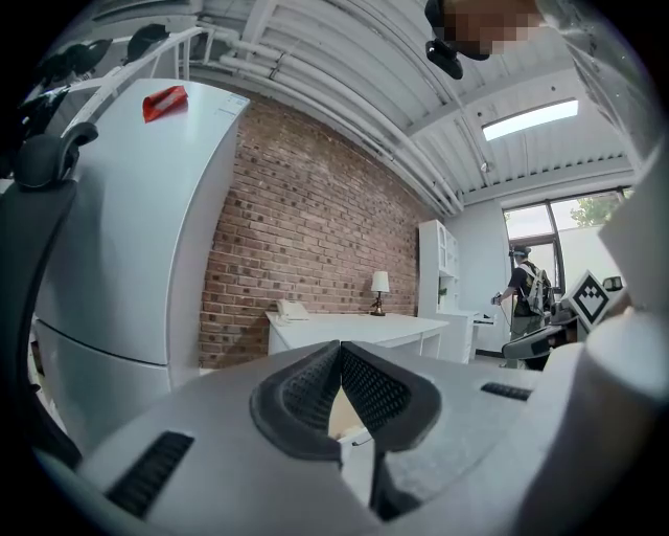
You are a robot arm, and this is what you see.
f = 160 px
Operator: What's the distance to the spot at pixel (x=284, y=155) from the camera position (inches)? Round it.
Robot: Around 40 inches
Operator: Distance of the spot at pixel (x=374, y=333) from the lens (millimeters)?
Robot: Around 711 millimeters
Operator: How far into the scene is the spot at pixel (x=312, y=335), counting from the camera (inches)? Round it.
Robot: Around 23 inches
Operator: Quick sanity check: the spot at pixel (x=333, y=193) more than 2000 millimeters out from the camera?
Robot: No
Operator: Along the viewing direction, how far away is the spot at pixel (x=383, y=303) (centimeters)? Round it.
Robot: Around 151 centimeters
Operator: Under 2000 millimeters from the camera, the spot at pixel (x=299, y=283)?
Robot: Yes
